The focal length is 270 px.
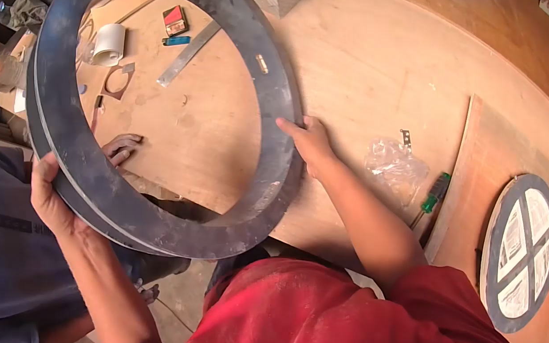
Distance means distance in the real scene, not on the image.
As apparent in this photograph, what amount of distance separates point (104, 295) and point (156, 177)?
0.40m

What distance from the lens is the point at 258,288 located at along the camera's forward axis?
33.4 cm

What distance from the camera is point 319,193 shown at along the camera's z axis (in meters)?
0.59

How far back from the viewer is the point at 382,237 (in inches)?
15.10

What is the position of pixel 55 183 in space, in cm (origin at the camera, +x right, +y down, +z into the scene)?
(-22.6, 0.7, 21.7)

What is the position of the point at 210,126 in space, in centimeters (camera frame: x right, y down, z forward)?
(-15.1, -10.9, 63.4)

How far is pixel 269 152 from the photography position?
1.784 ft

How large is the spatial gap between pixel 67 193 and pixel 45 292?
342 mm

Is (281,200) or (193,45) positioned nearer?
(281,200)

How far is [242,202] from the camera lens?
18.72 inches

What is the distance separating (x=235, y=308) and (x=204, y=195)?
351 millimetres

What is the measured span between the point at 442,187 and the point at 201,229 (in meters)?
0.54

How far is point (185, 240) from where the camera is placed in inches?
10.98

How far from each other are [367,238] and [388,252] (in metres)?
0.04

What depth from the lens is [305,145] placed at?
0.49m

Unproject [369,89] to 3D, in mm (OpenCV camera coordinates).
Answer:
(227, -196, 605)

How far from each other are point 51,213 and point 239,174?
1.463ft

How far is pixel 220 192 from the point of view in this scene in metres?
0.62

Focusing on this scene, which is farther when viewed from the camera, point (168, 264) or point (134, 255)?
point (168, 264)

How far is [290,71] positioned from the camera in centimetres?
56.5

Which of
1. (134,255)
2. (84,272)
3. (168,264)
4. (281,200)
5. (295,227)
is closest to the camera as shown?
(84,272)

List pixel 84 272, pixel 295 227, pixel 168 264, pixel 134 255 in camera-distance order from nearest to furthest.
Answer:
pixel 84 272 < pixel 295 227 < pixel 134 255 < pixel 168 264
